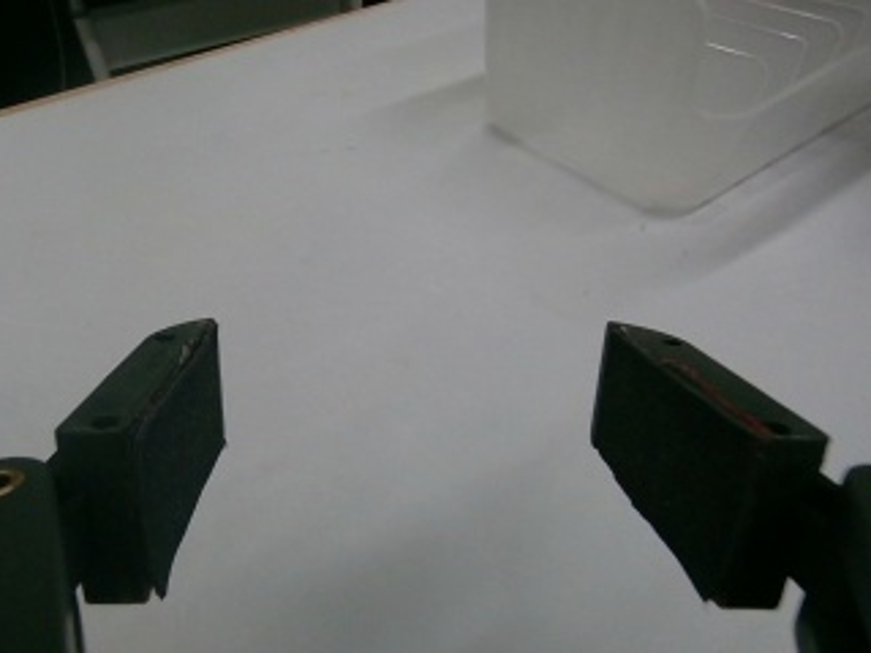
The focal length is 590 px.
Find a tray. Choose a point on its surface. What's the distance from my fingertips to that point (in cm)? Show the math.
Where the fingertips would meet: pixel (405, 358), depth ≈ 11.2 cm
Tray: pixel (687, 93), depth ≈ 21.9 cm
Ahead = object depth − fingertip depth = 21.9 − 11.2 = 10.7 cm
Right of the fingertips ≈ 11.5 cm
Down from the fingertips ≈ -9.4 cm
Total distance = √(ahead² + right² + down²) = √(10.7² + 11.5² + (-9.4)²) = 18.3 cm
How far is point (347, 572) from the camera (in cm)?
16.0
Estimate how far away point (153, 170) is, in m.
0.317
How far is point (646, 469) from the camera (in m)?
0.087
